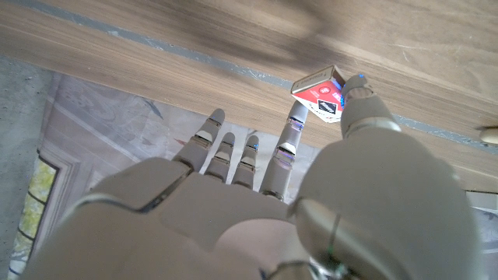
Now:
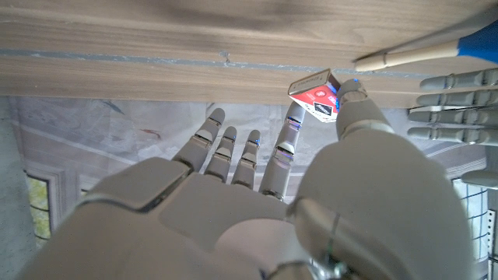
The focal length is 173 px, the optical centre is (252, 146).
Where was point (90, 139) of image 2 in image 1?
[119, 136]
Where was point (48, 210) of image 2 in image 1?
[45, 203]
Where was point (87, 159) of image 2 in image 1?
[108, 156]
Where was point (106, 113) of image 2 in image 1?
[144, 113]
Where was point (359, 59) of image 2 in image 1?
[486, 127]
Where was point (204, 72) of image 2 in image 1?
[281, 97]
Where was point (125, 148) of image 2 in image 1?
[153, 154]
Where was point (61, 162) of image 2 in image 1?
[81, 152]
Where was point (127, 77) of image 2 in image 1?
[191, 81]
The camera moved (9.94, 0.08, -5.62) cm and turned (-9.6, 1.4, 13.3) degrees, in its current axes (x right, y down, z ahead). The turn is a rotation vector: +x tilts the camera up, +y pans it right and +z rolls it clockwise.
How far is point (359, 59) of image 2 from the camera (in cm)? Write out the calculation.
In image 1: (486, 127)
Lens distortion: small, but non-square pixels can throw off triangulation
Depth: about 26.1 cm
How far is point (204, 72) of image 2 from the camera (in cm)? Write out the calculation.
In image 1: (281, 97)
Lens distortion: small, but non-square pixels can throw off triangulation
Depth: about 30.1 cm
